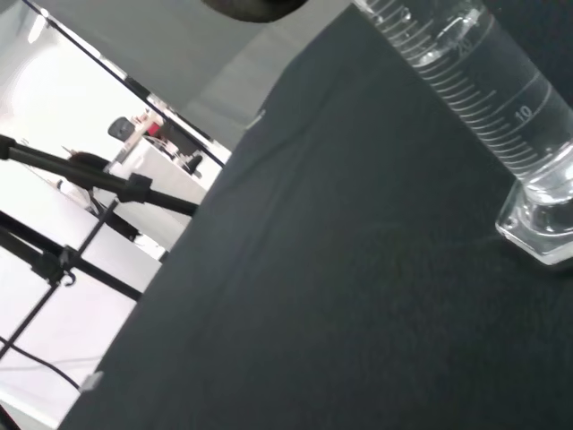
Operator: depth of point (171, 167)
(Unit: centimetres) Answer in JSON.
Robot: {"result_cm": 262.6}
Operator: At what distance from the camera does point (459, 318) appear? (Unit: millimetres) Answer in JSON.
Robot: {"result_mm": 197}
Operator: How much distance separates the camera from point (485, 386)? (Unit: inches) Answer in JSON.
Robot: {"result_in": 6.7}
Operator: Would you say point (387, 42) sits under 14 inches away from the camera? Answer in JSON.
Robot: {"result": false}
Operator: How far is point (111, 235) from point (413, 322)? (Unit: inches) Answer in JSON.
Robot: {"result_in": 100.1}
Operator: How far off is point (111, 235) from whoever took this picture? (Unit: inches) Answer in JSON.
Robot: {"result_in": 102.3}
